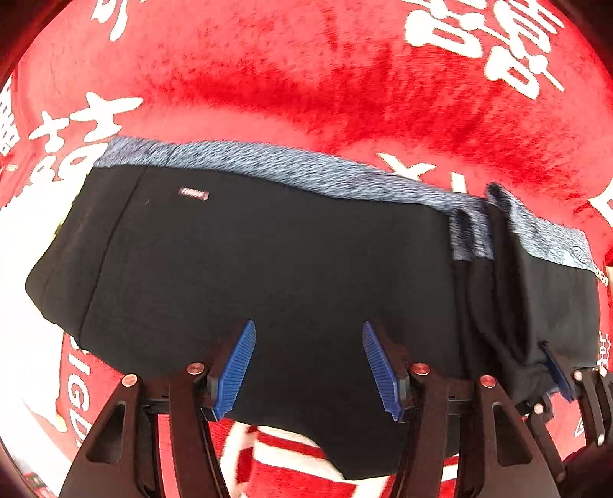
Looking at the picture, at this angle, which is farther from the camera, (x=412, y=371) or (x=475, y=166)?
(x=475, y=166)

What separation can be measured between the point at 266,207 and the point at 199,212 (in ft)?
0.177

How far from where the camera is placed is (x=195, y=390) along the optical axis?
0.199ft

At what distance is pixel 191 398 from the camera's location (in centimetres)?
5.6

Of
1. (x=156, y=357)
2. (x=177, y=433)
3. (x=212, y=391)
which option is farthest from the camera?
(x=156, y=357)

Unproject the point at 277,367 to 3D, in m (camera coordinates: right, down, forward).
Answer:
(-0.018, 0.062, 0.126)

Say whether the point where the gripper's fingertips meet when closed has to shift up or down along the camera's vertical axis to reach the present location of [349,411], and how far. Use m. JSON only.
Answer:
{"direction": "down", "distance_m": 0.054}

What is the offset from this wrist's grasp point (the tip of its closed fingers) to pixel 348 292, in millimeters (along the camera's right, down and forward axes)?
(25, -15, 15)

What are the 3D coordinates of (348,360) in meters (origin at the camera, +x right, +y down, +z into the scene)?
(0.024, 0.059, 0.129)

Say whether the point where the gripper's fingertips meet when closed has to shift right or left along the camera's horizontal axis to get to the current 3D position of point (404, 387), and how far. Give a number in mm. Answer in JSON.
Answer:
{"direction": "right", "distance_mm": 31}

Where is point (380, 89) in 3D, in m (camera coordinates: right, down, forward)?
(0.071, -0.168, 0.180)

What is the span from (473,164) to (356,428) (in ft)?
0.968

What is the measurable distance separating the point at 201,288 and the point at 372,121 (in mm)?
232

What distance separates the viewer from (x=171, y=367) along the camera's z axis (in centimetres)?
12.4

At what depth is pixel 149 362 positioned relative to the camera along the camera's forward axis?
123 millimetres

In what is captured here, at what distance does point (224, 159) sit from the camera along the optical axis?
188 millimetres

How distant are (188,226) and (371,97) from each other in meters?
0.209

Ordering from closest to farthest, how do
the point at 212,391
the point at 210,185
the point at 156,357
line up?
the point at 212,391 → the point at 156,357 → the point at 210,185

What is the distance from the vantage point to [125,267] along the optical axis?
145 millimetres

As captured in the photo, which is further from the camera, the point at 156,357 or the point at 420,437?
the point at 156,357

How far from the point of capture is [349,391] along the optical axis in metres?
0.122

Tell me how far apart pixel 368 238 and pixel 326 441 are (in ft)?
0.443

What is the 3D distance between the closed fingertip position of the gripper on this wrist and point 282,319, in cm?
1.7

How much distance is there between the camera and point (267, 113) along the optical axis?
23.0 cm

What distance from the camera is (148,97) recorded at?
208 millimetres

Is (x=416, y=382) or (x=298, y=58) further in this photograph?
(x=298, y=58)
